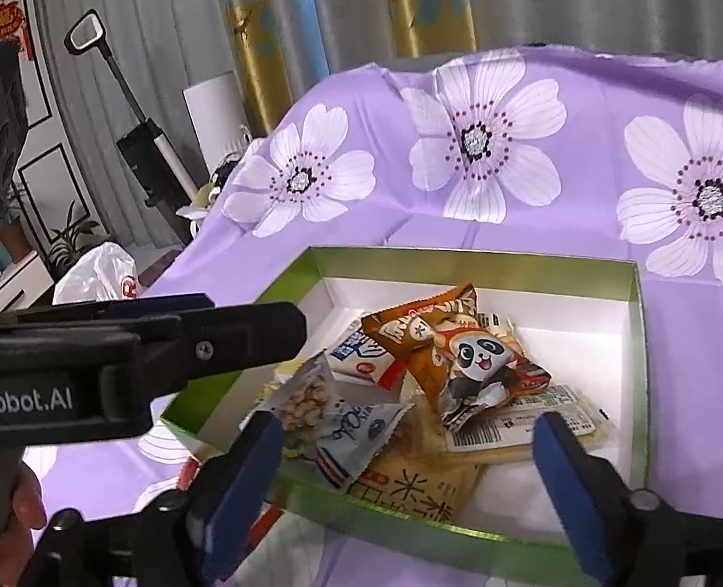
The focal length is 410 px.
> What's the camera depth reading for pixel (634, 470)? Use centimeters. Roughly is fine.
15
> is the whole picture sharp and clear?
no, it's a bit soft and grainy, especially in the gripper parts close to the camera.
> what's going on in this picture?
a robot gripper is held over an open green-edged box of packaged snacks, with a purple flowered cloth around it.
> farther from camera: pixel (644, 505) or the orange panda packet at (464, 356)?
orange panda packet at (464, 356)
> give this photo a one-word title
snacks
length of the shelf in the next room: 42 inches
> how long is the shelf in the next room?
the shelf in the next room is 42 inches long.
